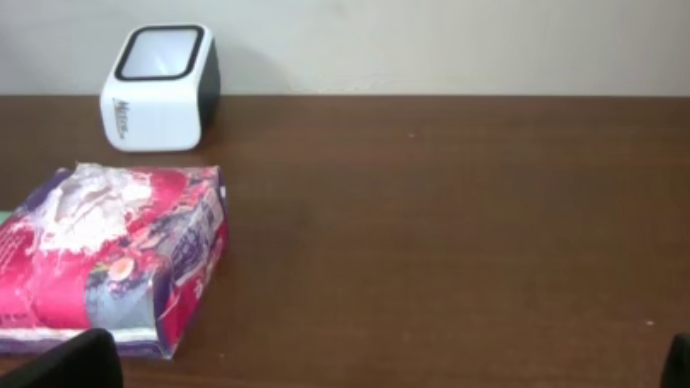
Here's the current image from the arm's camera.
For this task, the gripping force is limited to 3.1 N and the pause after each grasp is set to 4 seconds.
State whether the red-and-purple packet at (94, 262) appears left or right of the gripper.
Left, I think.
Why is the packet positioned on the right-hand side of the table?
It is on the left-hand side.
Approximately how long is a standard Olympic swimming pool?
50 metres
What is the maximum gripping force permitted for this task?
3.1 N
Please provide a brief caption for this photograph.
A colourful packet and a boxy object on a tabletop
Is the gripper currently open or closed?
Open
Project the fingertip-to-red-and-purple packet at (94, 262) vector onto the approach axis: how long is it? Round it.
Close to 7 inches.
